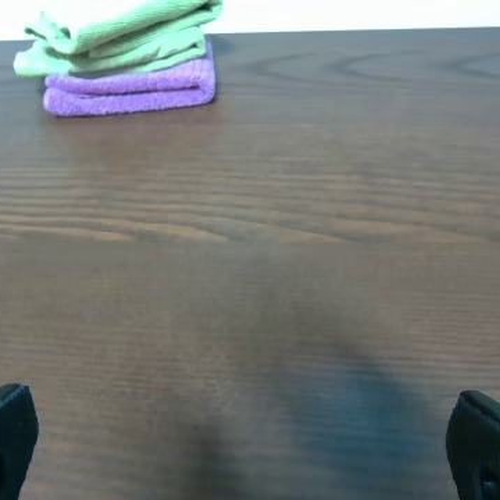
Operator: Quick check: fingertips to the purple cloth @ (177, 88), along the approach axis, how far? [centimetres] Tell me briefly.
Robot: Approx. 35.7 centimetres.
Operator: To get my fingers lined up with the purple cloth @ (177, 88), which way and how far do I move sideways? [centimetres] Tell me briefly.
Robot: For the purple cloth @ (177, 88): 5.5 centimetres to the left.
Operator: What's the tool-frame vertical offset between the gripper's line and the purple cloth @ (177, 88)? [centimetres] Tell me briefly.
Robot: Jog 2.5 centimetres up.
